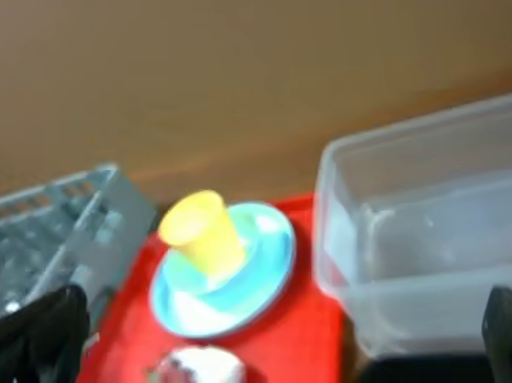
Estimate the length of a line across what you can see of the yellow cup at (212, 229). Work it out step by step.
Actual size: about 6.3 cm
Opposite edges: (185, 257), (228, 215)
Apparent size = sqrt((228 - 185)^2 + (257 - 215)^2) = 60 px
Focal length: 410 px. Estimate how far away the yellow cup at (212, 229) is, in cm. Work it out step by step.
Depth = focal length * actual size / apparent size = 410 * 6.3 / 60 = 43.0 cm
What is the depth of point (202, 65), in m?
0.647
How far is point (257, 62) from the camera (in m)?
0.632
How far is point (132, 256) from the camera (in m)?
0.575
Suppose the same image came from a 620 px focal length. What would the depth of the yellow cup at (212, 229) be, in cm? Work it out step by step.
Depth = focal length * actual size / apparent size = 620 * 6.3 / 60 = 65.1 cm
